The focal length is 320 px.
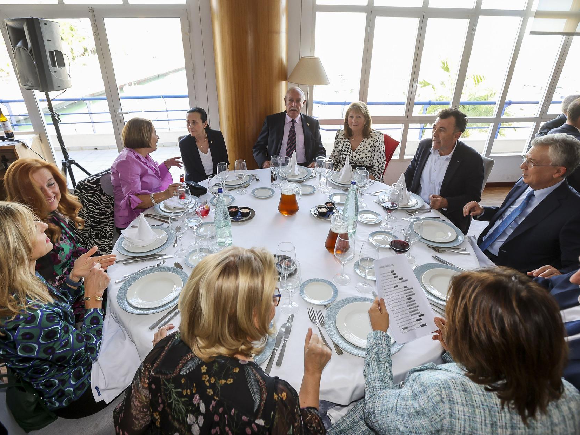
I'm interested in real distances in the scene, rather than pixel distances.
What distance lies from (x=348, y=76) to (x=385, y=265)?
12.8ft

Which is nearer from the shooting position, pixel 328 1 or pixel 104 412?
pixel 104 412

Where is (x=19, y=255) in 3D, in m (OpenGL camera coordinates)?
(-0.97, -0.13, -1.10)

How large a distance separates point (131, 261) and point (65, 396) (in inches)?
23.9

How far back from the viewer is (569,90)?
15.8 ft

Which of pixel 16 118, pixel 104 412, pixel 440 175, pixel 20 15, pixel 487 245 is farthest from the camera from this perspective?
pixel 16 118

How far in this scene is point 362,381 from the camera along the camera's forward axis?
41.5 inches

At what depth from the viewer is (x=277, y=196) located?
2283 mm

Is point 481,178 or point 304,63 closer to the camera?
point 481,178

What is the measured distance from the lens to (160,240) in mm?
1706

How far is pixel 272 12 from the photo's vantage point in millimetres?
3460

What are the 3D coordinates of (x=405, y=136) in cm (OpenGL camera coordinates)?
(174, 121, -480)

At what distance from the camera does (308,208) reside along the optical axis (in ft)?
6.93

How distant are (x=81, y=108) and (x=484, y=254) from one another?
1077cm

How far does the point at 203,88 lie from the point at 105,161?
3.23 meters

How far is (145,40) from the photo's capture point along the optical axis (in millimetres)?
3918

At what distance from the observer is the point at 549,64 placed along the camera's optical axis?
458cm

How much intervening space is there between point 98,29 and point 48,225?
10.3 ft

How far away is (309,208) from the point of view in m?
2.11

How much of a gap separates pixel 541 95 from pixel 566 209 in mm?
4149

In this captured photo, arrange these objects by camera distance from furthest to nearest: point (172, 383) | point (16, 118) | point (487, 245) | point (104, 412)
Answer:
point (16, 118) → point (487, 245) → point (104, 412) → point (172, 383)

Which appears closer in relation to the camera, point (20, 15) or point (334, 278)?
point (334, 278)

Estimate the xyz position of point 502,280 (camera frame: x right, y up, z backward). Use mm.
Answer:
(559, -164, -845)
